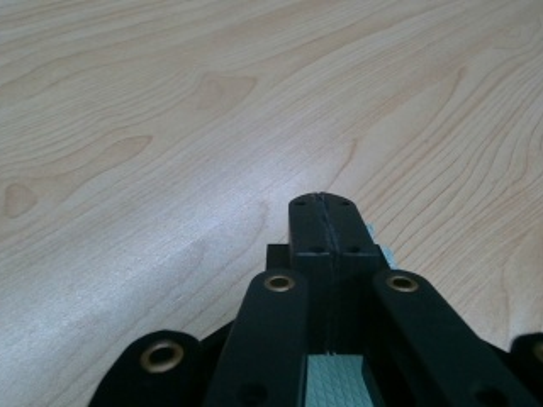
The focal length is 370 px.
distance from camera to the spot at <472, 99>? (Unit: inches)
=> Approximately 9.1 in.
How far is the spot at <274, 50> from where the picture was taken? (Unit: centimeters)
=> Estimated at 21.6 cm.
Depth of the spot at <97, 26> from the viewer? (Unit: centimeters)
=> 19.8 cm, roughly.
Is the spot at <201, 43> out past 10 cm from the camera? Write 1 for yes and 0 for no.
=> 1
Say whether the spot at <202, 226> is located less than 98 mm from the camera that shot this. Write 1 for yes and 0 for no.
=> 0
